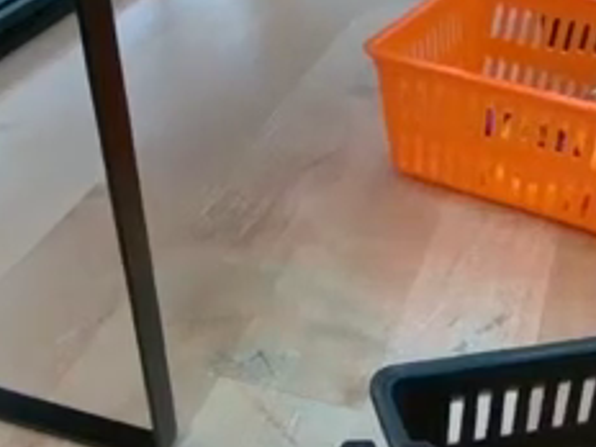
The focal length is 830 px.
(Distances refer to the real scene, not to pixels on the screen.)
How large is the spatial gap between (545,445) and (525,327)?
0.278ft

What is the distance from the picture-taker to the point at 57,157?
38.1 centimetres

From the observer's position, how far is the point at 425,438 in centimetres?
19.5

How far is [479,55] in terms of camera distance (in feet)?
1.37

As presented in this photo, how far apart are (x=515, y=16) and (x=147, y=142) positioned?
0.18 metres

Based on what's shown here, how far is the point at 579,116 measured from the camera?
0.30 metres

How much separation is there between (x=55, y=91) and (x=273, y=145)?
0.12 m

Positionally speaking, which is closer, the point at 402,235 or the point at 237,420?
the point at 237,420

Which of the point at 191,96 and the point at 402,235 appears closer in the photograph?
the point at 402,235

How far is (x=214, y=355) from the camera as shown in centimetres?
27.6

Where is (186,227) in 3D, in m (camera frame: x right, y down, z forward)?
(-0.045, 0.002, 0.336)

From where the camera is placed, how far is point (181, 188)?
36.0 centimetres

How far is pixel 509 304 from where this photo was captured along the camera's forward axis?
29.7 cm

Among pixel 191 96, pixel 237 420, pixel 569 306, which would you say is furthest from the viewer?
pixel 191 96

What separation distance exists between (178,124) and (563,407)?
247 mm

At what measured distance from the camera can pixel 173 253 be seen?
1.055ft

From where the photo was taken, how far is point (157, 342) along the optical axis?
0.699ft

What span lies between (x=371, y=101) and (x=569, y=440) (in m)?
0.25

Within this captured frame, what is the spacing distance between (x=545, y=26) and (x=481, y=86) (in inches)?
4.18

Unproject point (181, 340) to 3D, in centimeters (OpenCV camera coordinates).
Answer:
(-4.0, 4.0, 28.2)

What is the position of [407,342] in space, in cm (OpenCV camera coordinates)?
(3.7, 4.1, 28.1)

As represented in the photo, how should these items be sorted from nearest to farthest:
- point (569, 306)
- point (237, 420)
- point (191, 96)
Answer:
point (237, 420) → point (569, 306) → point (191, 96)
